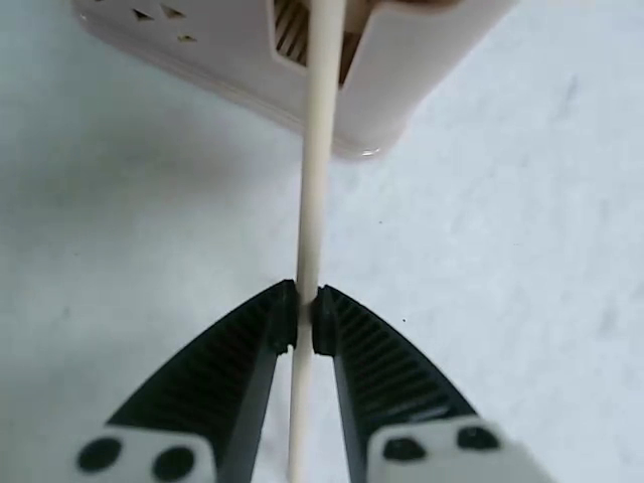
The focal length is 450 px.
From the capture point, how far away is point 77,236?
0.606ft

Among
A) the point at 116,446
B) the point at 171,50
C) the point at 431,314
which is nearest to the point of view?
the point at 116,446

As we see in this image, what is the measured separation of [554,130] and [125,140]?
0.191 m

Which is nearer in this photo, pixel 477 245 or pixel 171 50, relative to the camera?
pixel 171 50

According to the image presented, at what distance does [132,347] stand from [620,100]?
246mm

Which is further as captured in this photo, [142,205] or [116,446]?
[142,205]

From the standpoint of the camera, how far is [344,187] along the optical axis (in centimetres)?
19.8

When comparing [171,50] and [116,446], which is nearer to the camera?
[116,446]

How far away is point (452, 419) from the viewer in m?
0.082

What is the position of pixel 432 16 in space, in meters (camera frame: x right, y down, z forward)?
(0.019, -0.042, 0.085)

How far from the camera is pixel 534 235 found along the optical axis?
20.7 centimetres

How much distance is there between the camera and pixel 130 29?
173mm

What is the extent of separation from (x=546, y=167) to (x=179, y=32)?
16.4cm

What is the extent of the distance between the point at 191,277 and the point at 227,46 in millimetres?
91

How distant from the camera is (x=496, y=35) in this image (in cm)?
21.1

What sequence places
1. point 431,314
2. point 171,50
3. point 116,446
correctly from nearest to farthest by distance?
point 116,446 < point 171,50 < point 431,314

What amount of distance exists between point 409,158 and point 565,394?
127 mm

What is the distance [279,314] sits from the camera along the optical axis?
0.119 meters

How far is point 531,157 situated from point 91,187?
0.631 ft

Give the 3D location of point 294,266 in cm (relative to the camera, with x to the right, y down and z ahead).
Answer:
(-1.6, 1.0, 19.4)

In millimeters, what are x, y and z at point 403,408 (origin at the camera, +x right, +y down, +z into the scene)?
(13, 31, 86)

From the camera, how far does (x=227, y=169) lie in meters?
0.193

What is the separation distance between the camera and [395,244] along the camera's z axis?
7.85 inches
